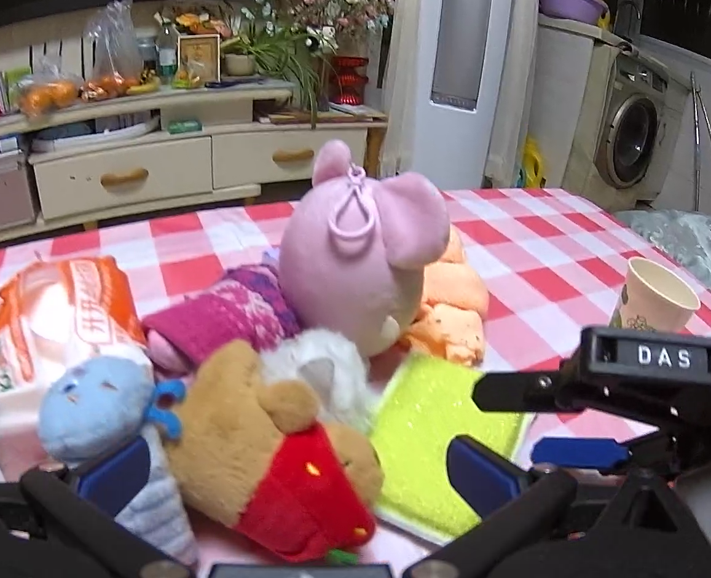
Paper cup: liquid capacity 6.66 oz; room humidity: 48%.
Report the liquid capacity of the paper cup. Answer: 6.66 oz
What's the camera depth reading for point (217,78), in millimetres? A rough figure will do. Answer: 1220
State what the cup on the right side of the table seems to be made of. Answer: Paper
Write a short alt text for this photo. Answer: A gripper hovers over soft toys and other items on a checkered tablecloth in a home.
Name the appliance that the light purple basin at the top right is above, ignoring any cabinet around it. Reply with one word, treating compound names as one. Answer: Washer
What's the spatial distance between the brown bear located at (273,442) and point (251,505), in millimetres? A rough figure will do. Answer: 26
